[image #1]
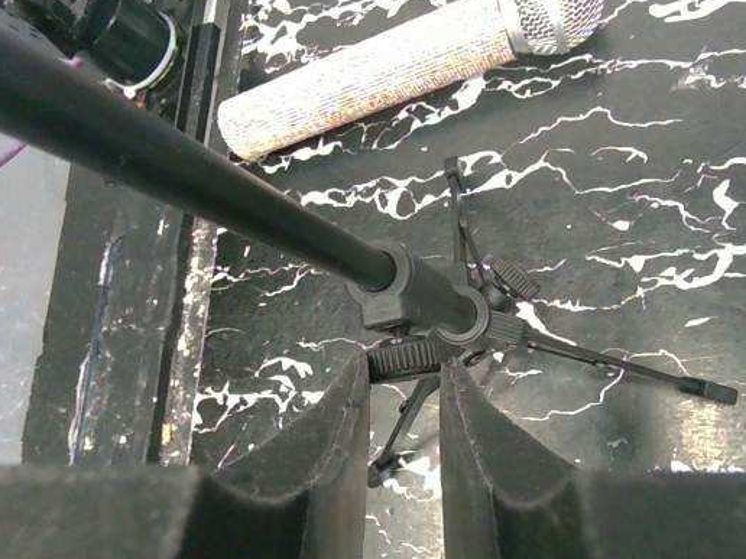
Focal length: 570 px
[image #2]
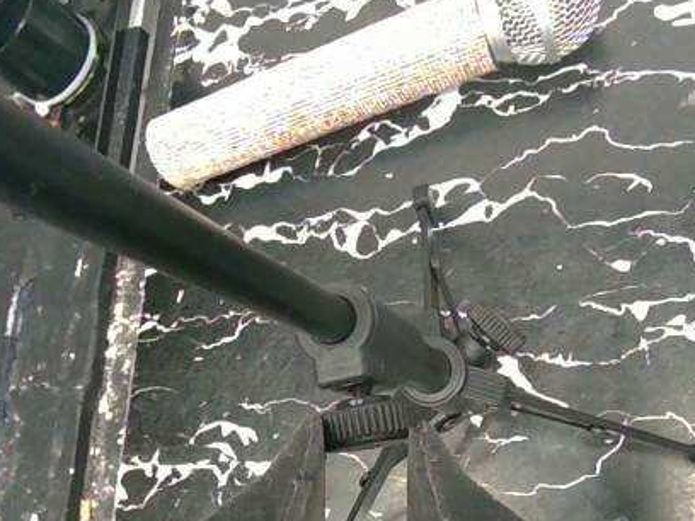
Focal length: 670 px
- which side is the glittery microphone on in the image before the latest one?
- Right
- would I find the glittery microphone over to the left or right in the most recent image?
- Right
